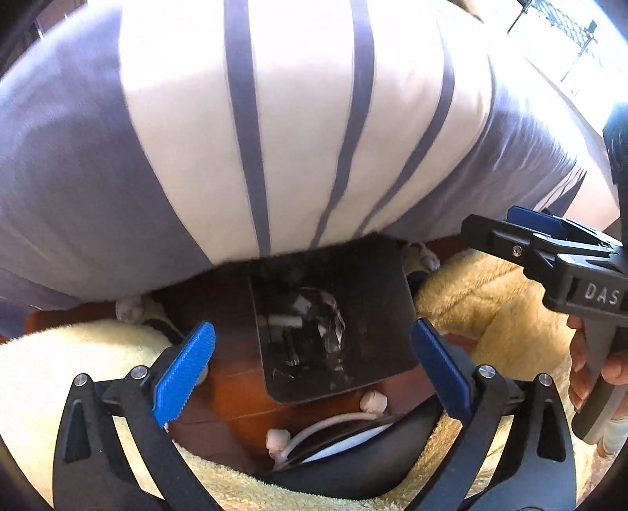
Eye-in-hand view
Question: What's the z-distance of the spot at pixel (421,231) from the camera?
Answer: 30 centimeters

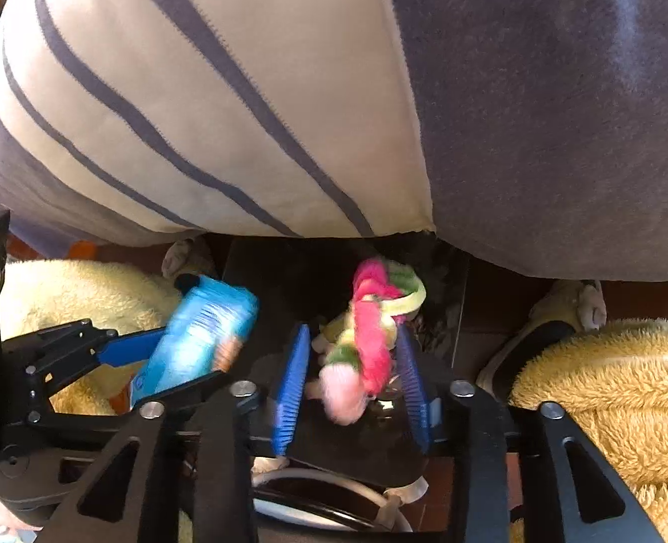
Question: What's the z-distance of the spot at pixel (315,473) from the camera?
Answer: 34 centimeters

